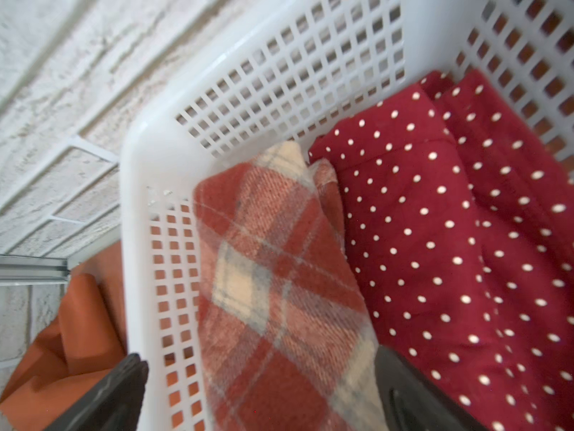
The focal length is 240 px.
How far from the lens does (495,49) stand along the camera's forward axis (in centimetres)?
14.0

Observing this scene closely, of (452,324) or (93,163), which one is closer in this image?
(452,324)

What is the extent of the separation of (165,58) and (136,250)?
12.8cm

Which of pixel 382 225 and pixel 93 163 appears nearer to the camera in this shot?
pixel 382 225

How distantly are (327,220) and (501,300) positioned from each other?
9.9 cm

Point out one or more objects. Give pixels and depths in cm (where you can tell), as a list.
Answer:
- red-and-cream plaid skirt (271,291): 14.2 cm
- white mesh basket (163,156)
- dark red polka-dot skirt (446,242): 13.4 cm

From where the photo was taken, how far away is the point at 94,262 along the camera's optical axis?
358 mm

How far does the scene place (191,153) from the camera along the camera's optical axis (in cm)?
20.3

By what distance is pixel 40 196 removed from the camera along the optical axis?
0.787 feet

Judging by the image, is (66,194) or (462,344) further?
(66,194)

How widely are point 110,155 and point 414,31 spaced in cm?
26.6

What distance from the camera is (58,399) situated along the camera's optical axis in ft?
0.797

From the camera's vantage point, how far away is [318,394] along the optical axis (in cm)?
11.6

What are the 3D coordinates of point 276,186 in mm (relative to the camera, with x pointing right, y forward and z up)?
(-8, 155, 17)

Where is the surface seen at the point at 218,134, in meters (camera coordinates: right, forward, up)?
(-0.058, 0.198, 0.063)

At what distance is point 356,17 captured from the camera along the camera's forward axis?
150mm

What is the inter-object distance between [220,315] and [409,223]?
12.7 cm

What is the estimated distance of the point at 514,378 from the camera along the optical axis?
123mm
